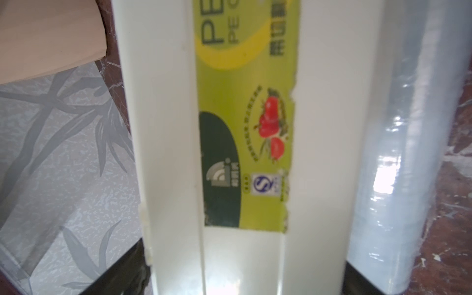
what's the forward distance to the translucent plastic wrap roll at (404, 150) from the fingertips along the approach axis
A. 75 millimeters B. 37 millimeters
B
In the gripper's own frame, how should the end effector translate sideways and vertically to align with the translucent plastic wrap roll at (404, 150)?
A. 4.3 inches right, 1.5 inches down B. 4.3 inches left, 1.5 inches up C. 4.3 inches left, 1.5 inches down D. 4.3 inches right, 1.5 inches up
D
